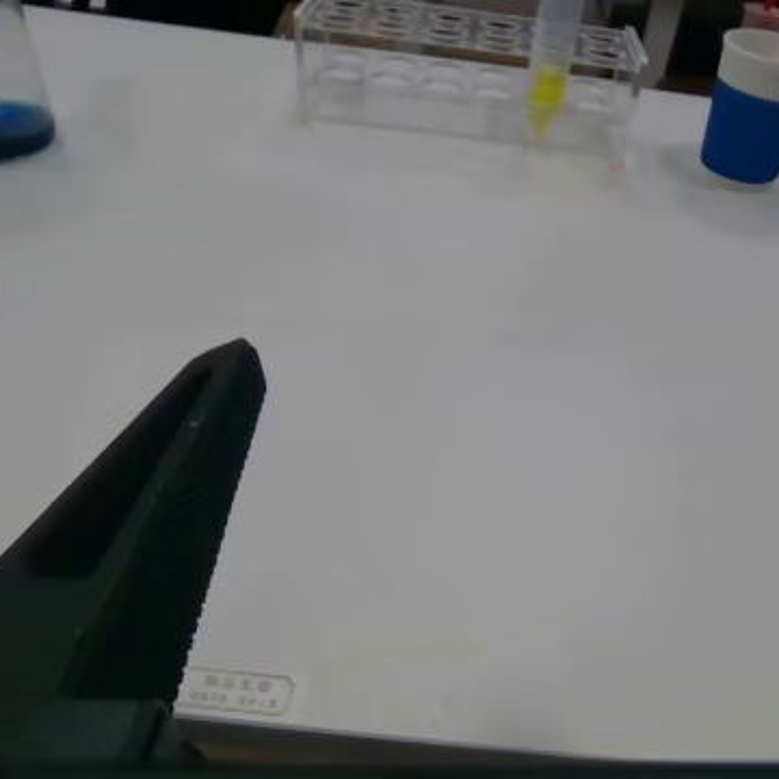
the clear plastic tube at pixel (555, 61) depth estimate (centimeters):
48
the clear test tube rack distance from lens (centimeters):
56
